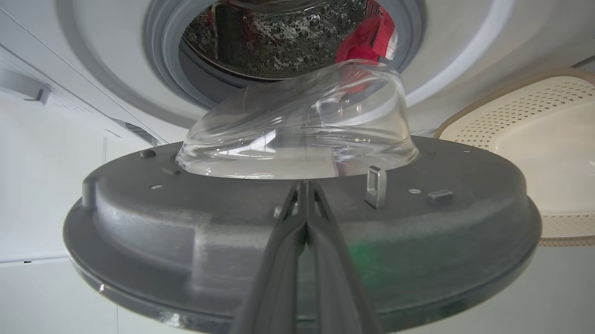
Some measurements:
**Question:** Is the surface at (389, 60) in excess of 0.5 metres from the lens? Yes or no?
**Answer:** no

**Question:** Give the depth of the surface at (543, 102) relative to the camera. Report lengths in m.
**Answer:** around 0.317 metres

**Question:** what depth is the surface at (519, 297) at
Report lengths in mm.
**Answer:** around 431 millimetres

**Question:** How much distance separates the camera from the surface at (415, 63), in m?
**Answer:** around 0.308 metres

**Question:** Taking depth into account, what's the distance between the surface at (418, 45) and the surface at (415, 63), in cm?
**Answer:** around 3.8 centimetres

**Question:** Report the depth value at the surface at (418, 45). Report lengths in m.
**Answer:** around 0.273 metres

